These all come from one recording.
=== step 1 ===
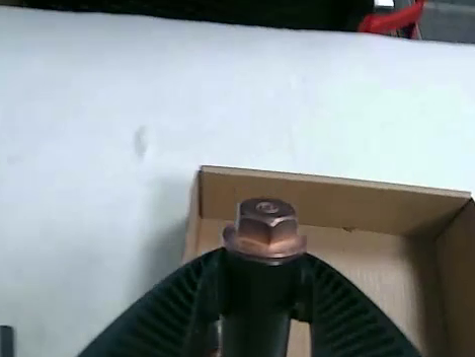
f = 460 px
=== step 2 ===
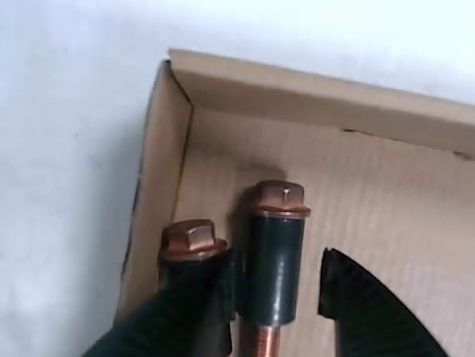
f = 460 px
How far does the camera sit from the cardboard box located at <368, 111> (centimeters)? 10.3 cm
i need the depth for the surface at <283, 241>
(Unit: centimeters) 13.2 cm
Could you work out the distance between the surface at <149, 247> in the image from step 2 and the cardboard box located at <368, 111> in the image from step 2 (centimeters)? 6.7 cm
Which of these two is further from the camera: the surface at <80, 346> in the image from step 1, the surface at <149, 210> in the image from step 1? the surface at <149, 210> in the image from step 1
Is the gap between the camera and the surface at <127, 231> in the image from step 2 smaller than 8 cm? nope
